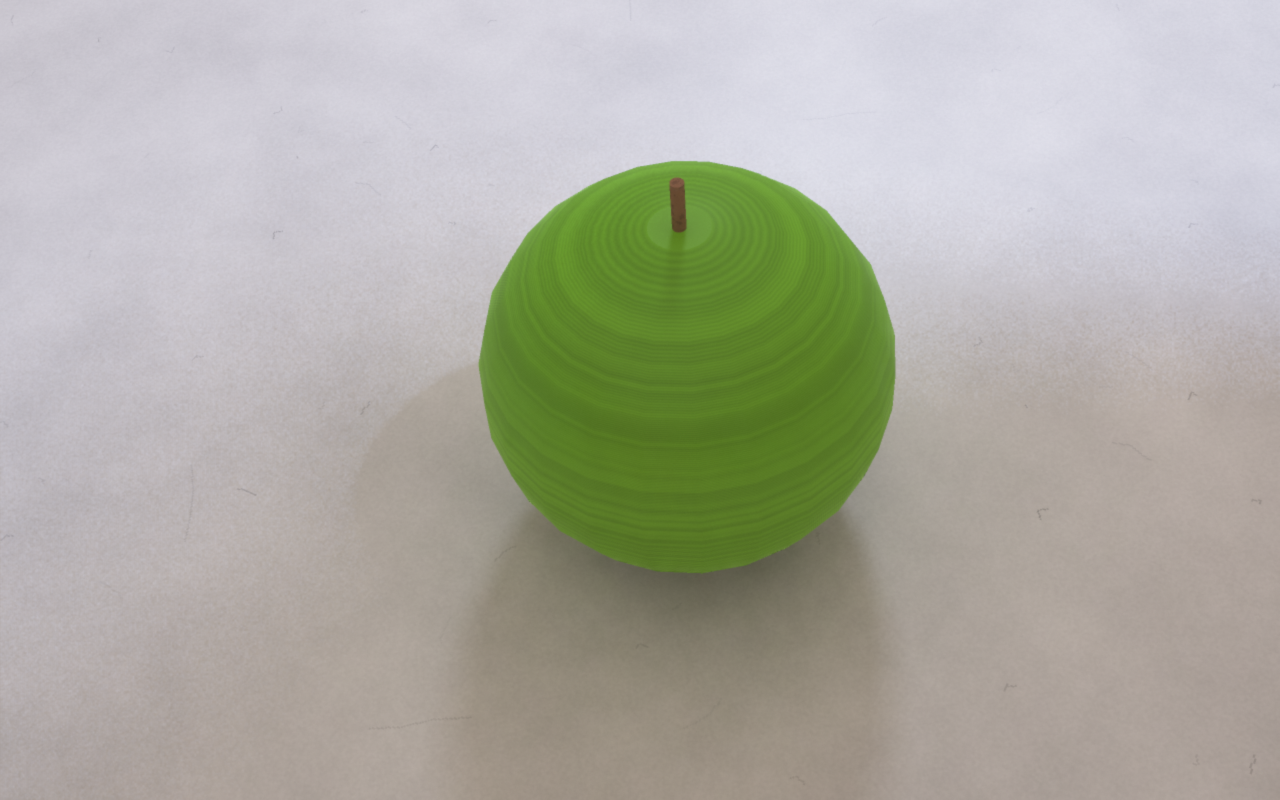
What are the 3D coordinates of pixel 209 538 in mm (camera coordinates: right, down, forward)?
(-87, 28, 327)

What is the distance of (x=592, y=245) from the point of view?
0.277m

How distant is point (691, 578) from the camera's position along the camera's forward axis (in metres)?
0.314

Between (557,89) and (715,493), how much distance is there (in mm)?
175

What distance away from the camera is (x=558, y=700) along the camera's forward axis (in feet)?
0.979

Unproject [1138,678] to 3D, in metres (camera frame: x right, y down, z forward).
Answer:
(0.091, 0.051, 0.294)

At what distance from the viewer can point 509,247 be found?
1.238 ft

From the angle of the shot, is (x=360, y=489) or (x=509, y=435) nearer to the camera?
(x=509, y=435)

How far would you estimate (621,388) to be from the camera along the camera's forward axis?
0.875 ft

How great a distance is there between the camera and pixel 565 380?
0.271 m

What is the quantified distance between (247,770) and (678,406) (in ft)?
0.345

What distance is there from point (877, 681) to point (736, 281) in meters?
0.081

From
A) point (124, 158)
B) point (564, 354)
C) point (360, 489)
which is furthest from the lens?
point (124, 158)

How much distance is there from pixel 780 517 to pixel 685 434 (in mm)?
26

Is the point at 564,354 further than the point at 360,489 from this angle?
No

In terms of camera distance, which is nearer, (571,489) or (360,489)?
(571,489)

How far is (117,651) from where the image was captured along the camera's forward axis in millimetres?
311

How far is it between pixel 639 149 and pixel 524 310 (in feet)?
0.420

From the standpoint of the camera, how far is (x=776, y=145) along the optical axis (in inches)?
15.55

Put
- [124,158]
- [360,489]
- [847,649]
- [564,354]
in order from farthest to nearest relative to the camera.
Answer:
[124,158] → [360,489] → [847,649] → [564,354]

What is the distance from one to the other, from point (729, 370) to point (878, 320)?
3.5cm

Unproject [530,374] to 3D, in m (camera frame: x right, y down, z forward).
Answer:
(-0.019, -0.004, 0.276)

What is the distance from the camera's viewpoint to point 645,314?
0.267m
